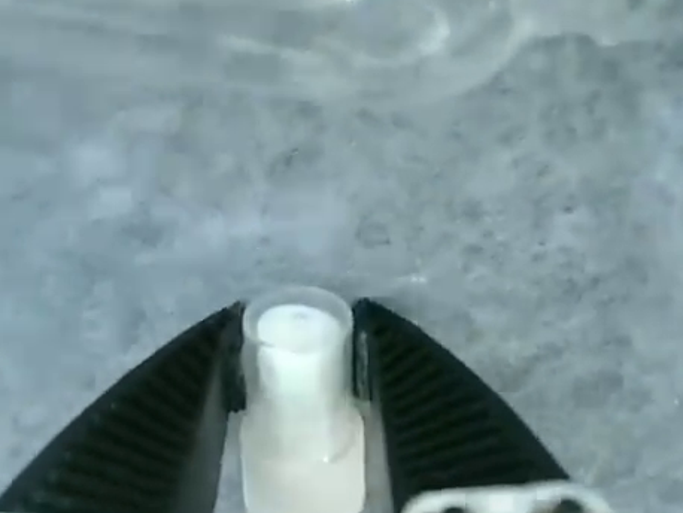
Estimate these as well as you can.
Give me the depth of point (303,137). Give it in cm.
11.0 centimeters
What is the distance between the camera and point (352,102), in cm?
10.8 centimeters
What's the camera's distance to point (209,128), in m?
0.108 meters
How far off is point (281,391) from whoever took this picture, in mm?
121 millimeters
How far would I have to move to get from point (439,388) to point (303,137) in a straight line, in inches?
1.8 inches
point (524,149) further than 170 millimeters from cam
No
